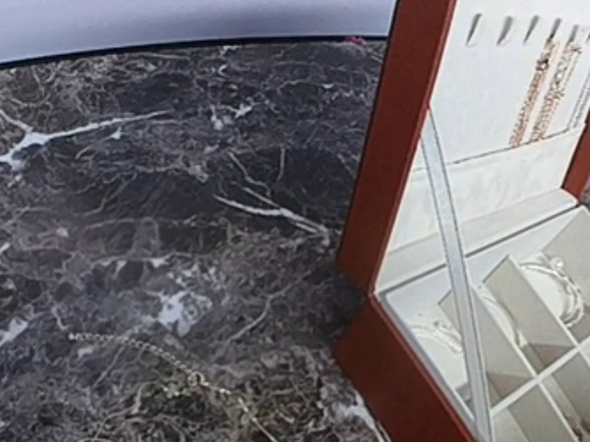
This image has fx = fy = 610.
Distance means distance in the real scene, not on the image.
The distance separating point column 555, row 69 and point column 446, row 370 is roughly 20 cm.
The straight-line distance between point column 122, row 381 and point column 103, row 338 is 3 cm.
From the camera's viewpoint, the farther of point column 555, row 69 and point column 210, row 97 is point column 210, row 97.
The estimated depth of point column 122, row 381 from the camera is 30 cm.
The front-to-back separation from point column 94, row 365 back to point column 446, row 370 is 6 cm.
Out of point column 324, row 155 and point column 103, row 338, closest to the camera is point column 103, row 338.
